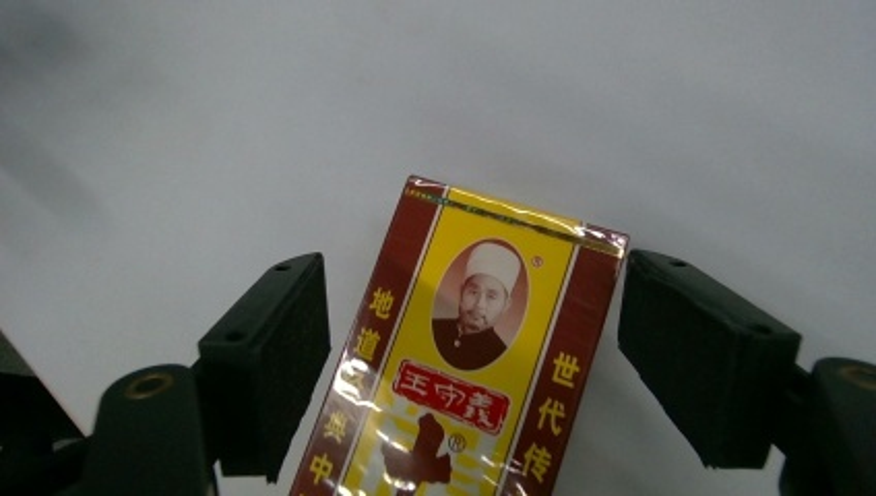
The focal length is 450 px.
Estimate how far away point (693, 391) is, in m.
0.073
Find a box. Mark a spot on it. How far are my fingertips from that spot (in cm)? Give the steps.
Where the fingertips would meet: at (472, 273), depth ≈ 11.2 cm
Box: at (445, 418), depth ≈ 10.7 cm
Forward = object depth - fingertip depth = 10.7 - 11.2 = -0.5 cm
Right of the fingertips ≈ -0.7 cm
Down from the fingertips ≈ 3.4 cm
Straight-line distance = √(forward² + right² + down²) = √((-0.5)² + (-0.7)² + 3.4²) = 3.5 cm
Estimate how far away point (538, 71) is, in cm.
14.7
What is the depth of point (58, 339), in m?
0.164
